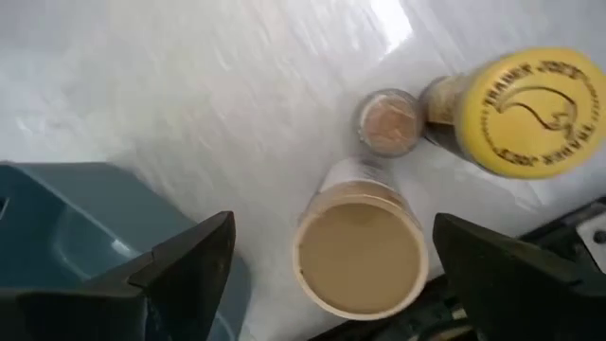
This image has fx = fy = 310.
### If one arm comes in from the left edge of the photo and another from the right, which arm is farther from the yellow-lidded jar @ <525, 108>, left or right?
left

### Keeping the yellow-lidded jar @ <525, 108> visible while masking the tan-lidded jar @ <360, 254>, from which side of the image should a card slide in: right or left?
left

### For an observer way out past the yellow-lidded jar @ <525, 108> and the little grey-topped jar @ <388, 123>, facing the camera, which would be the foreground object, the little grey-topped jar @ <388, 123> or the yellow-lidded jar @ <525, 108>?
the little grey-topped jar

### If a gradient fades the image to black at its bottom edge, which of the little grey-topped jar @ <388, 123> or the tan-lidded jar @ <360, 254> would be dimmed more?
the tan-lidded jar

